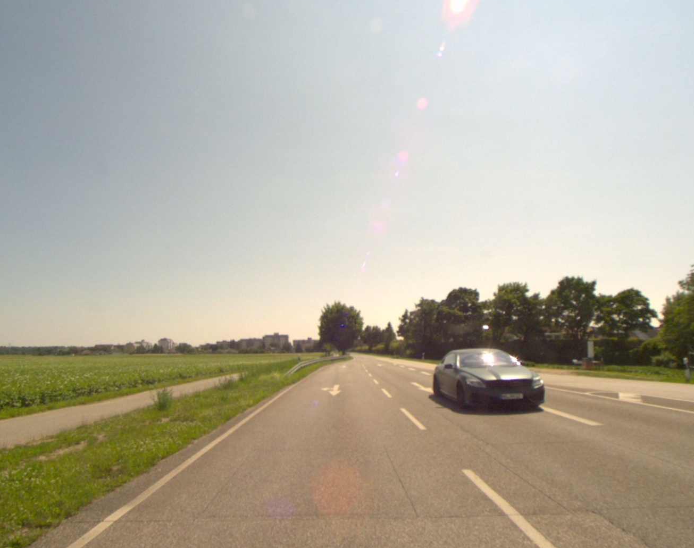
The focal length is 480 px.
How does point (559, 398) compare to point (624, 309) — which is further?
point (624, 309)

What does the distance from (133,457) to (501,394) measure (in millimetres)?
8721

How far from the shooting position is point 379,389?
60.7ft

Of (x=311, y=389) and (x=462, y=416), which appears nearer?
(x=462, y=416)

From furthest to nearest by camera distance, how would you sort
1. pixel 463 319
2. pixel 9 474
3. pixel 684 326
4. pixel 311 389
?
pixel 463 319, pixel 684 326, pixel 311 389, pixel 9 474

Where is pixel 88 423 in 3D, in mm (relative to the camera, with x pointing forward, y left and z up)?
(11424, 6468, -3730)

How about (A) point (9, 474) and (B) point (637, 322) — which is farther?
(B) point (637, 322)

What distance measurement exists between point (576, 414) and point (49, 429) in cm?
1221

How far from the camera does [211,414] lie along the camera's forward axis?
11.6 meters

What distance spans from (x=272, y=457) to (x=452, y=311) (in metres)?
73.5

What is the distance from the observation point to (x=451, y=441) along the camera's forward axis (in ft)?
26.6

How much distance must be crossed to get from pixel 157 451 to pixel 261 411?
17.6ft

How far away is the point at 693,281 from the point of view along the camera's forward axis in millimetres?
61954

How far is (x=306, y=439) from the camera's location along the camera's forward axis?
8612mm

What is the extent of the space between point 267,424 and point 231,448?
8.30ft

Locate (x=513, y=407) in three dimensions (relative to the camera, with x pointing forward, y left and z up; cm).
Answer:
(1201, -422, -342)

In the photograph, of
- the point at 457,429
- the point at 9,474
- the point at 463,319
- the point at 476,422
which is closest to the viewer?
the point at 9,474

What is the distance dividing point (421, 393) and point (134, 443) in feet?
34.0

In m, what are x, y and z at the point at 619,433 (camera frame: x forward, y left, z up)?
(8.43, -4.85, -2.87)

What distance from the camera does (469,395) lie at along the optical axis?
12.2m

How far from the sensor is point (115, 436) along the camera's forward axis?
359 inches

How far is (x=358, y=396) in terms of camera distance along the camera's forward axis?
16186mm

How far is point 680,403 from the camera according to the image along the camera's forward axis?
11997 millimetres
